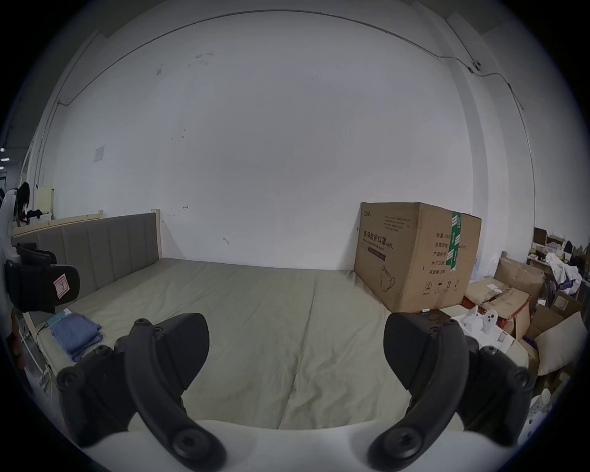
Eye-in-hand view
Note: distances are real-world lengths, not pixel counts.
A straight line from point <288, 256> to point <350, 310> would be 23.5 in long.
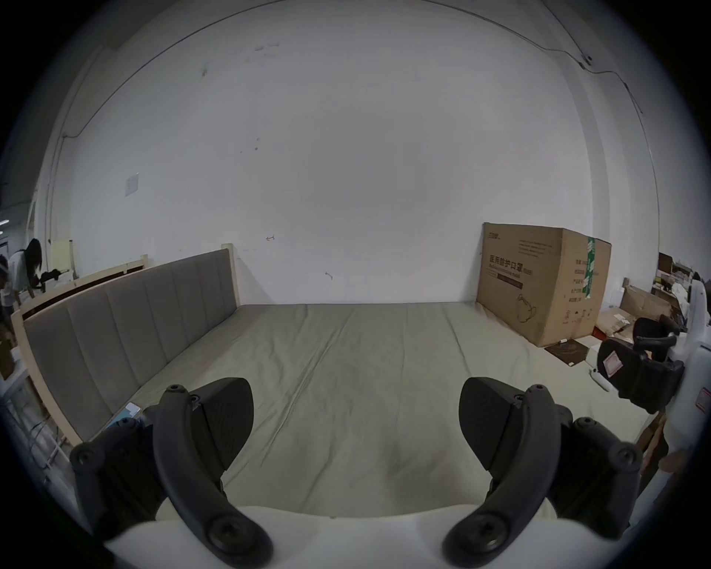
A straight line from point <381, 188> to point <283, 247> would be 24.4 in long.
